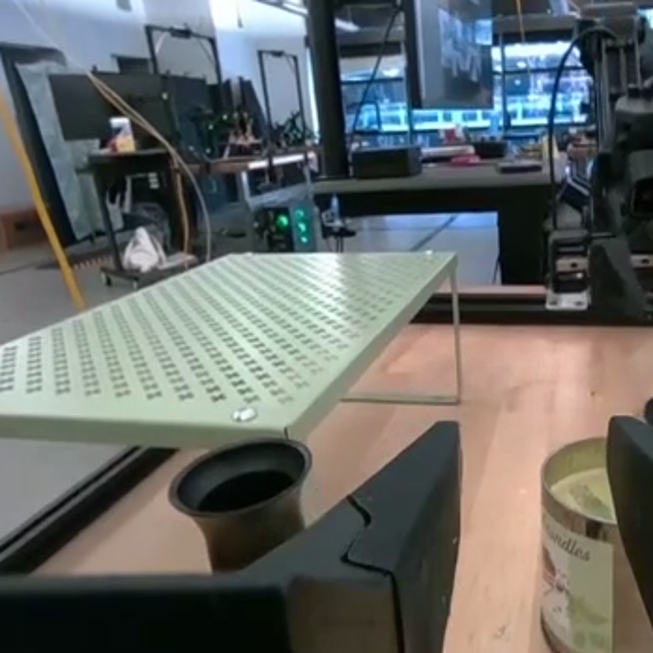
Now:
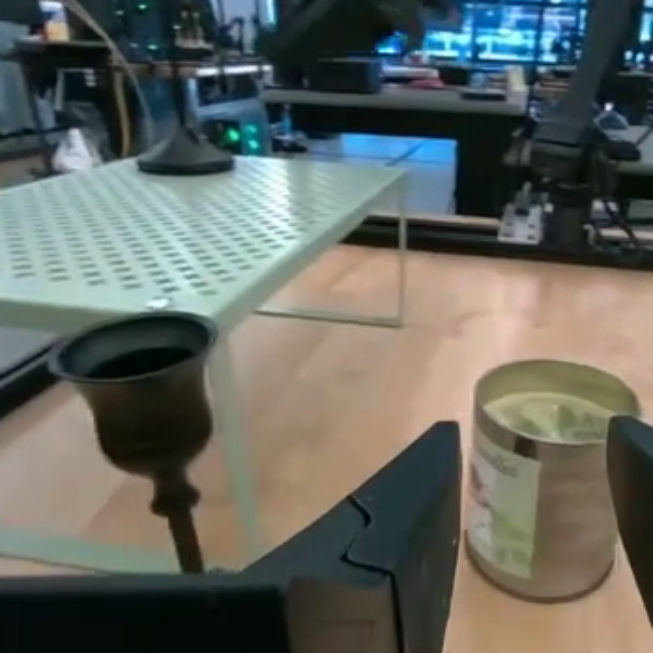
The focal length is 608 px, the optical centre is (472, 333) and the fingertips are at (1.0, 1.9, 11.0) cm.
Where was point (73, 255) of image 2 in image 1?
[163, 370]
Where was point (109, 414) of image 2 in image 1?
[225, 542]
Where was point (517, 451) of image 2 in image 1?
[588, 535]
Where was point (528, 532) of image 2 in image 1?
[606, 616]
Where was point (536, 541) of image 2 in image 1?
[614, 626]
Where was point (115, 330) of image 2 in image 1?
[219, 460]
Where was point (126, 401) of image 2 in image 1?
[236, 529]
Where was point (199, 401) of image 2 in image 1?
[298, 519]
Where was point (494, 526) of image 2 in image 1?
[571, 610]
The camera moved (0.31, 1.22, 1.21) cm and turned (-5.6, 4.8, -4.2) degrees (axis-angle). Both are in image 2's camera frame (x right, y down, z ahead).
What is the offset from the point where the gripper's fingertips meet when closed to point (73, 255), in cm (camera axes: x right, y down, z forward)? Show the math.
Same point in image 1: (163, 370)
Lens distortion: small
Corrected for the turn = (163, 370) rotated by (5.6, -4.8, 4.2) degrees = (96, 285)
Shift in y = 285 − 255 = 30 px
Pixels from centre = 285 − 333 = -48 px
Depth = (focal length × move down − pixels from centre × move ahead) ÷ shift = (608 × 1.22 − (-48) × 1.21) ÷ 30 = (741.76 − (-58.08)) ÷ 30 = 799.84 ÷ 30 = 26.7 cm
Right of the camera ≈ -17.7 cm
Down from the camera ≈ -3.5 cm
From the fingertips = (right, down, depth) − fingertips = (-17.7, -3.5, 26.7) − (1.0, 1.9, 11.0) = (-18.7, -5.4, 15.7) cm
Is that point where the fingertips would close? no
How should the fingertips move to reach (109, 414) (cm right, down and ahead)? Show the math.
Same point in image 1: (225, 542)
Lens distortion: small
Corrected for the turn = (225, 542) rotated by (5.6, -4.8, 4.2) degrees = (158, 464)
Shift in y = 464 − 414 = 50 px
Pixels from centre = 464 − 333 = 131 px
Depth = (focal length × move down − pixels from centre × move ahead) ÷ shift = (608 × 1.22 − 131 × 1.21) ÷ 50 = (741.76 − 158.51) ÷ 50 = 583.25 ÷ 50 = 11.7 cm
Right of the camera = (x − centre x) × depth ÷ focal length = (109 − 472) × 11.7 ÷ 608 = -7.0 cm
Down from the camera = (y − centre y) × depth ÷ focal length = (414 − 333) × 11.7 ÷ 608 = 1.6 cm
From the fingertips = (right, down, depth) − fingertips = (-7.0, 1.6, 11.7) − (1.0, 1.9, 11.0) = (-8.0, -0.3, 0.7) cm
Is that point where the fingertips would close? no
